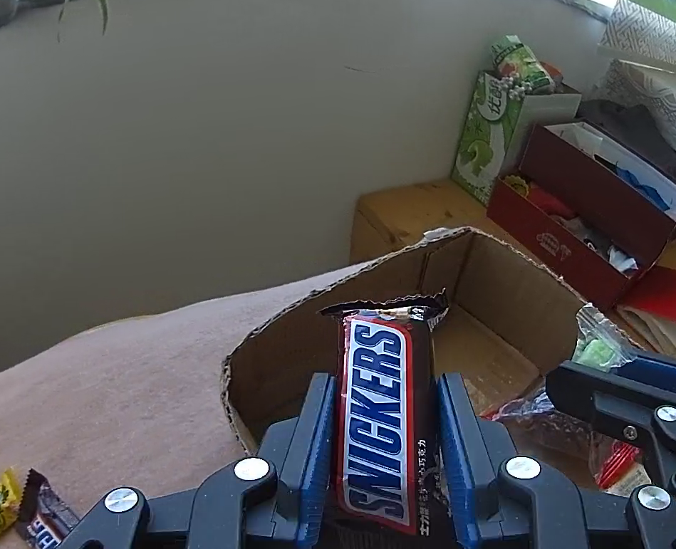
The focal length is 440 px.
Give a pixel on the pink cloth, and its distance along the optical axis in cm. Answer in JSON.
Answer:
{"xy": [40, 413], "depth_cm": 20.3}

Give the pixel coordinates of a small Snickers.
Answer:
[47,520]

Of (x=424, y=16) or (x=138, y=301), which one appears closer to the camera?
(x=424, y=16)

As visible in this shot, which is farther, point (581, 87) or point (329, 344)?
point (581, 87)

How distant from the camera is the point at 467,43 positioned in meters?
0.660

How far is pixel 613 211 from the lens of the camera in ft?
1.983

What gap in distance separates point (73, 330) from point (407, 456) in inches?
29.52

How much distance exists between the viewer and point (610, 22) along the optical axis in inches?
27.47

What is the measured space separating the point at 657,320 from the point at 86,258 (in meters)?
0.908

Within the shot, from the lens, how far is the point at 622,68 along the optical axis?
0.816 meters

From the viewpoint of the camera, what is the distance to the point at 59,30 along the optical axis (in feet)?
1.251

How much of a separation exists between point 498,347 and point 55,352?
28.1 centimetres

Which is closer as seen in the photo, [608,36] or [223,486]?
[223,486]

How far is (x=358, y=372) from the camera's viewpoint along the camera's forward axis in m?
0.113

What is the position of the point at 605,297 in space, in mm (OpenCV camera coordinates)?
(426, 39, 610)

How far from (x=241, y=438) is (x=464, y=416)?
3.45 inches

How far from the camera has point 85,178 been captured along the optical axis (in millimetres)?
524

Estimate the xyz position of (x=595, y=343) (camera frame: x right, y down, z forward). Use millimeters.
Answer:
(86, 24, 129)

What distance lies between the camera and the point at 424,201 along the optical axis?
81.1cm
